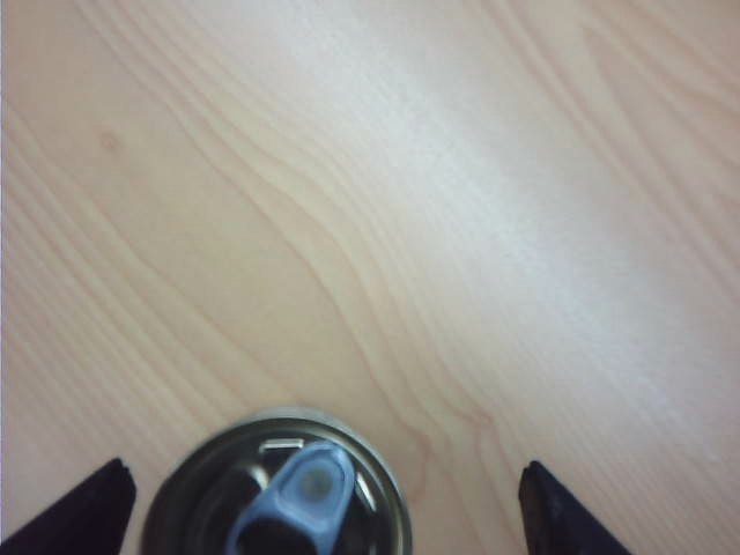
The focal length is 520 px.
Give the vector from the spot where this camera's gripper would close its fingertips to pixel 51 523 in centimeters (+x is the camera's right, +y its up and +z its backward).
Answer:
(-3.9, 0.1, 1.8)

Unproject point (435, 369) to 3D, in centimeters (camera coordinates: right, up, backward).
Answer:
(2.2, -3.5, -19.4)

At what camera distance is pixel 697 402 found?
0.669 ft

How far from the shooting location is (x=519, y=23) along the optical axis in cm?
23.1

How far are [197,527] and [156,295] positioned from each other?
3.23 inches

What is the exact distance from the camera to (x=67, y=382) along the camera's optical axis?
17.7 cm

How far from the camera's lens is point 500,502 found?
0.19m

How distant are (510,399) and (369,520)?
0.227ft

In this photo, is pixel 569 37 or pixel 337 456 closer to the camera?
pixel 337 456

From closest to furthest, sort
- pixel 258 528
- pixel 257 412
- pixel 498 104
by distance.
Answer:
pixel 258 528 < pixel 257 412 < pixel 498 104

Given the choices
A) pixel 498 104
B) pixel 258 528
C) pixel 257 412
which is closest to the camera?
pixel 258 528

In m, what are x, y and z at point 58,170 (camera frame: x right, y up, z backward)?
(-0.116, 0.038, -0.192)

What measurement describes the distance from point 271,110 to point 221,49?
0.106 feet

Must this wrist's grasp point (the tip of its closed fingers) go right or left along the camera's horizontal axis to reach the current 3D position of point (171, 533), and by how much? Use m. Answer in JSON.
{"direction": "left", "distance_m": 0.045}

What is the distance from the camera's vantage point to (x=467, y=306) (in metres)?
0.20

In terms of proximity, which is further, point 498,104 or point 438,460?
point 498,104

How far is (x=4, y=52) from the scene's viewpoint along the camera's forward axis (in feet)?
0.65

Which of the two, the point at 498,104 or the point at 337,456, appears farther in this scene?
the point at 498,104

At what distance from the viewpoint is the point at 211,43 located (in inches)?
8.28

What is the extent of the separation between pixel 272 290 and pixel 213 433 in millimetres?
53

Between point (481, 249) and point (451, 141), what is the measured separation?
0.05m

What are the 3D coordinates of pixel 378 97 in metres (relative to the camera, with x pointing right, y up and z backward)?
(0.001, 0.073, -0.215)

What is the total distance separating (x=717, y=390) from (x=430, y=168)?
0.14 metres

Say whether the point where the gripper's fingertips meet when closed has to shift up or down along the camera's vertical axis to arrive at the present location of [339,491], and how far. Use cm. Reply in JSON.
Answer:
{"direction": "down", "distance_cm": 2.4}

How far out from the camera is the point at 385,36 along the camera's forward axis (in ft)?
0.72

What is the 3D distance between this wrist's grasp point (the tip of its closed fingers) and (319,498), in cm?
5.6

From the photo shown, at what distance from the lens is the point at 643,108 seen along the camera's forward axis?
0.753 feet
